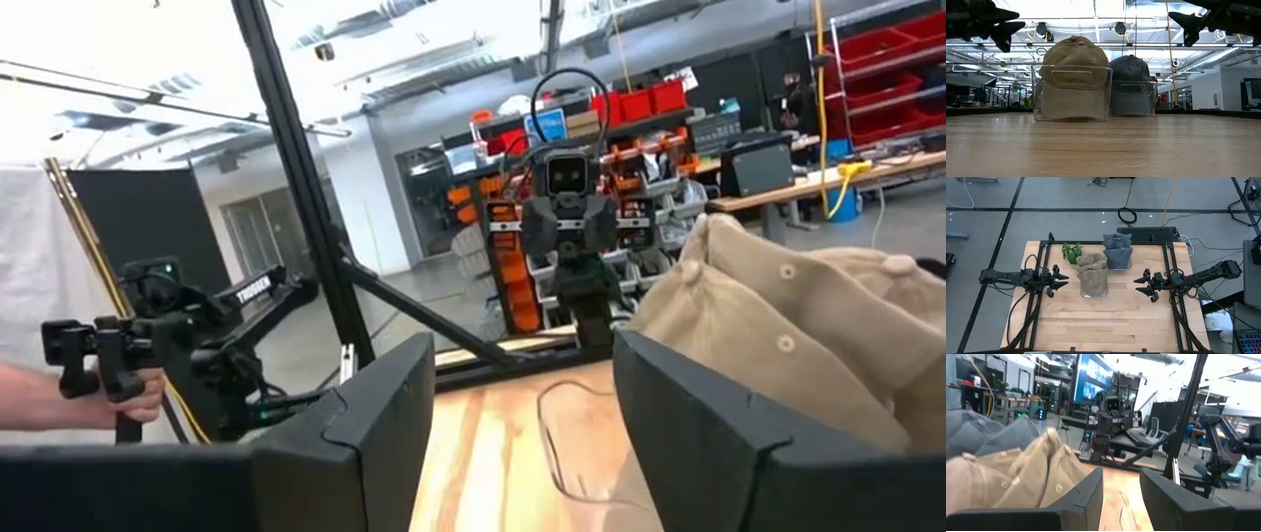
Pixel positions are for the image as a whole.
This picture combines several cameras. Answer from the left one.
The z-distance from the camera to pixel (x=676, y=404) is 0.08 meters.
The tan hats near (x=799, y=323) is at a depth of 0.26 meters.
The tan hats near (x=799, y=323) lies at a distance from pixel (x=676, y=404) of about 0.23 meters.
Pixel (x=644, y=435) lies at roughly 0.09 meters from the camera.
The direct distance between pixel (x=751, y=266) and pixel (x=792, y=80) works out to 5.24 meters.
